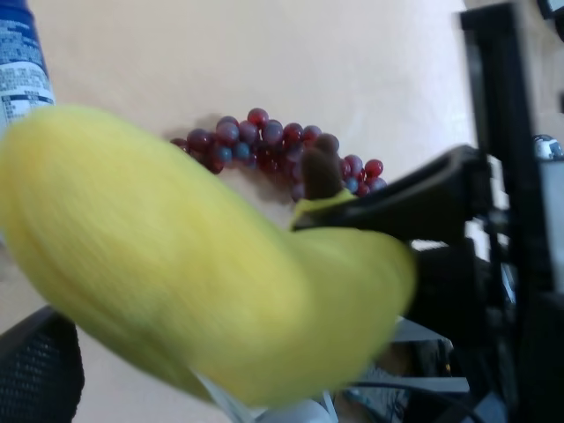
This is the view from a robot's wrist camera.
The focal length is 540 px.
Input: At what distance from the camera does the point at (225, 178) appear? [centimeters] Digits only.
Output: 46.2
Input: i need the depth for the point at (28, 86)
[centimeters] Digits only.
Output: 32.1
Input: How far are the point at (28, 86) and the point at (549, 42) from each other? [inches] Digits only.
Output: 149.2
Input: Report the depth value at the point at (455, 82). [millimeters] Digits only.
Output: 802
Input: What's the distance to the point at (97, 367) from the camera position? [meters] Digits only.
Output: 0.355
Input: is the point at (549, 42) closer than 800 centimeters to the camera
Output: yes
